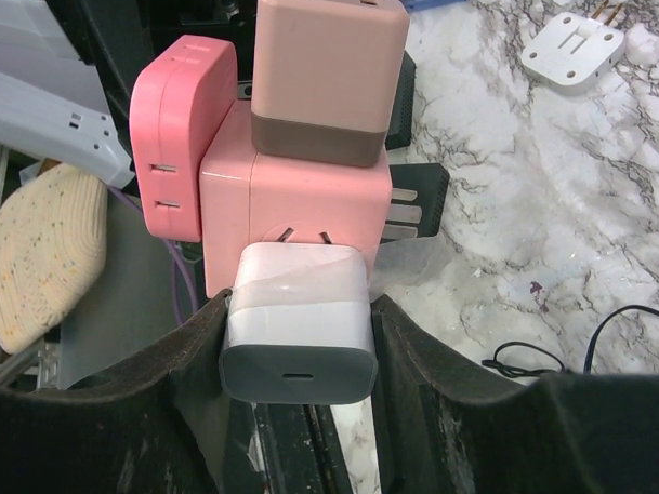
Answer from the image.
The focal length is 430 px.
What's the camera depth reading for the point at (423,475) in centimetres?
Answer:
6.9 centimetres
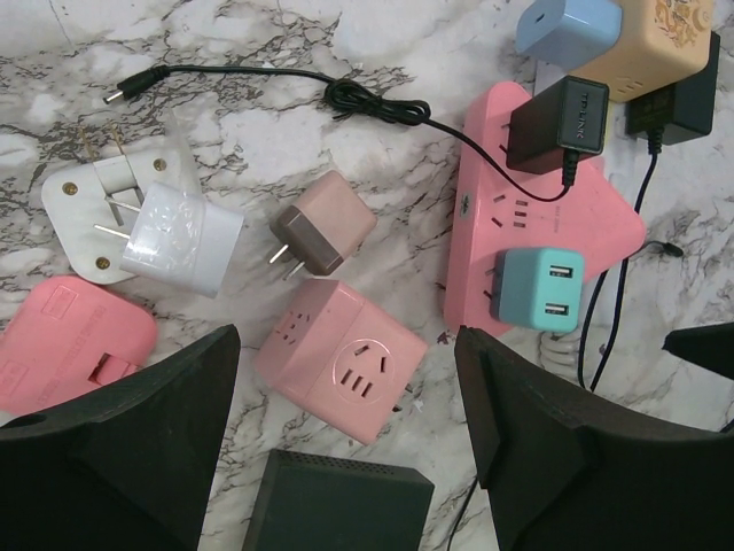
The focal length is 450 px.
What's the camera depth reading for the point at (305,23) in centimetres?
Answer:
25.9 centimetres
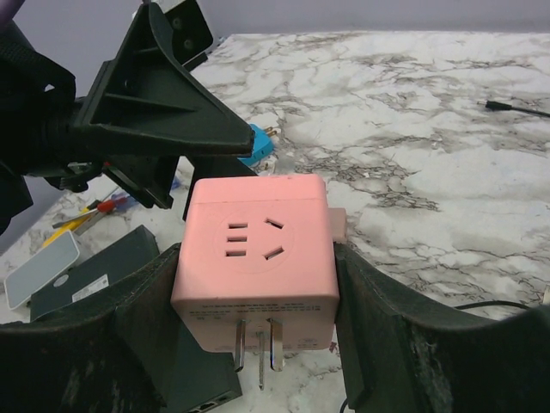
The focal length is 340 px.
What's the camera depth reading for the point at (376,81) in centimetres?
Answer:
49.5 centimetres
